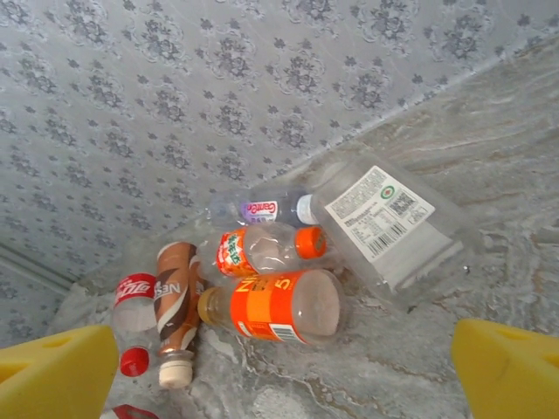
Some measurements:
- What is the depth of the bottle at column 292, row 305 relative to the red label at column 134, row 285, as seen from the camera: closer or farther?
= closer
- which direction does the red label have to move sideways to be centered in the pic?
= right
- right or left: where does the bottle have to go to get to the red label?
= left
